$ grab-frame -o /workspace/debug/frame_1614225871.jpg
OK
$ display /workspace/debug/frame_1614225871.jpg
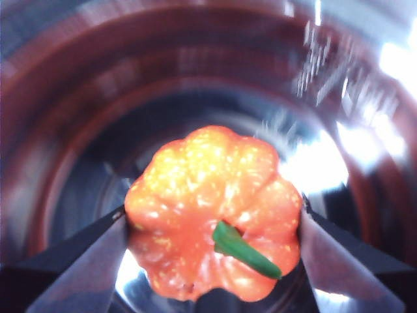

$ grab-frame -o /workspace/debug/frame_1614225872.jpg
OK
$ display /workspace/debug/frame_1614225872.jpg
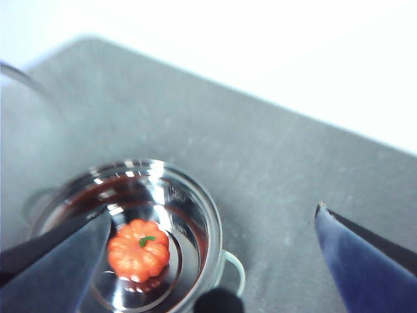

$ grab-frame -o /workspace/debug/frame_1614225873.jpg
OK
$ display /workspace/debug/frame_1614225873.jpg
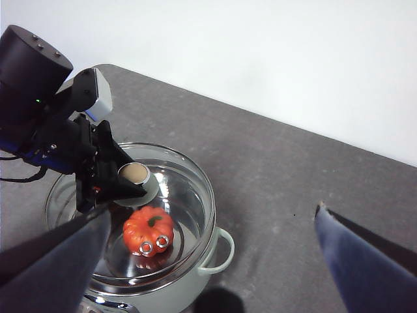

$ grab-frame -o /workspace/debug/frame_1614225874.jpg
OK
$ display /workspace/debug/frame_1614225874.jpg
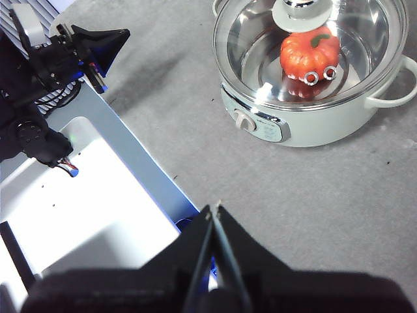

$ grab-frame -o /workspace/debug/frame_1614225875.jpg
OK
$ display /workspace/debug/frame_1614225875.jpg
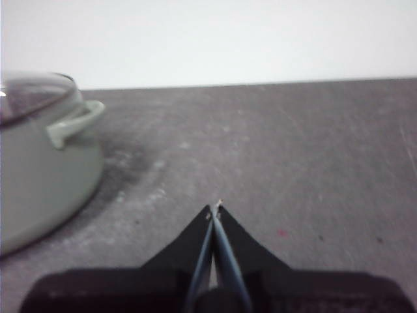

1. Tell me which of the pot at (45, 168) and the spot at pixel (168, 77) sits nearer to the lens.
The pot at (45, 168).
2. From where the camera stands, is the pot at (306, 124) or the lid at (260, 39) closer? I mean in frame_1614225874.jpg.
The pot.
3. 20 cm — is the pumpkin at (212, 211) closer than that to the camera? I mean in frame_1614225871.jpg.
Yep.
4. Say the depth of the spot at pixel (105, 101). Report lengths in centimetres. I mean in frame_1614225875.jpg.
Roughly 73.7 cm.
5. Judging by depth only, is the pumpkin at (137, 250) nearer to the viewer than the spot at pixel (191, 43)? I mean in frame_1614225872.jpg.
Yep.
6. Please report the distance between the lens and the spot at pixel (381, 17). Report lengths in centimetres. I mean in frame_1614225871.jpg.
Roughly 12.6 cm.
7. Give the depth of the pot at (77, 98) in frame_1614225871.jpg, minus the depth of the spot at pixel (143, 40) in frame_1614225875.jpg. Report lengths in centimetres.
-58.8 cm.
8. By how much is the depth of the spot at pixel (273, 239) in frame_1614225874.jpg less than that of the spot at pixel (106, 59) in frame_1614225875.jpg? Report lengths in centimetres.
36.5 cm.
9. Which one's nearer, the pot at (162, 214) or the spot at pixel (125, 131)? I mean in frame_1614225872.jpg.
The pot at (162, 214).
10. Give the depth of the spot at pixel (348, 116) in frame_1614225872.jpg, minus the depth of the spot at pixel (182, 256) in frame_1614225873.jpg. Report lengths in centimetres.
17.9 cm.
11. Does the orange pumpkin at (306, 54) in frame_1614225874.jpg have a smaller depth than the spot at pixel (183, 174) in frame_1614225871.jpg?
Nope.
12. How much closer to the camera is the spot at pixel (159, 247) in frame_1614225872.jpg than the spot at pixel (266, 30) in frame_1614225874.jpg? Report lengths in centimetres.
10.1 cm.
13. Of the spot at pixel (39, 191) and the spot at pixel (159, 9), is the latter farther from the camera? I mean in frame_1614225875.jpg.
Yep.
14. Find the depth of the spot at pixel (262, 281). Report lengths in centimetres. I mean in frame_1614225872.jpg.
Roughly 46.5 cm.
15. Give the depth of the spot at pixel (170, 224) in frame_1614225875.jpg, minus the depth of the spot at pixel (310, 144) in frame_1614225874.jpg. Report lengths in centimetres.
-9.9 cm.
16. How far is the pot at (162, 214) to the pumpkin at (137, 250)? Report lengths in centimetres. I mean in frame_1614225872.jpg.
Roughly 10.1 cm.
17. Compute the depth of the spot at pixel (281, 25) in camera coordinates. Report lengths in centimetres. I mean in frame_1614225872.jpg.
Roughly 61.5 cm.
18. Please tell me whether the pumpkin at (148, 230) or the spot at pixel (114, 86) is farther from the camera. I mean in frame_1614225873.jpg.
The spot at pixel (114, 86).
